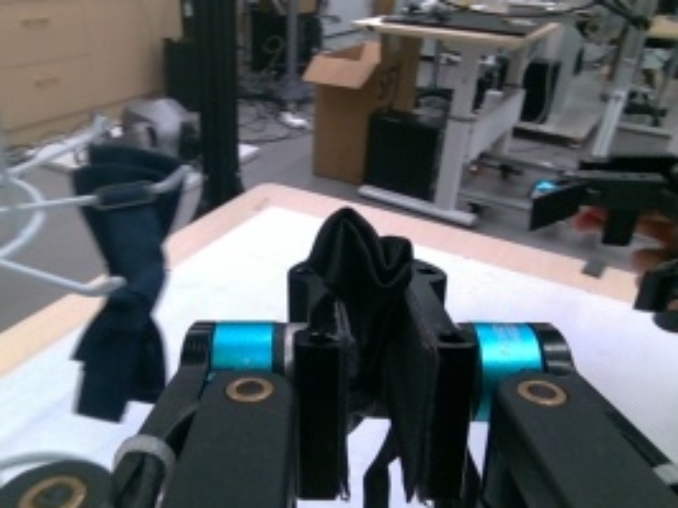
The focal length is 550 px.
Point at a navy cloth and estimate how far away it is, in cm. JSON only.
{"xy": [130, 219], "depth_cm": 20.5}
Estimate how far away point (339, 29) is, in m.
4.135
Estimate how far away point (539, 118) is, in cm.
303.3
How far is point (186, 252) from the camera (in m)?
0.623
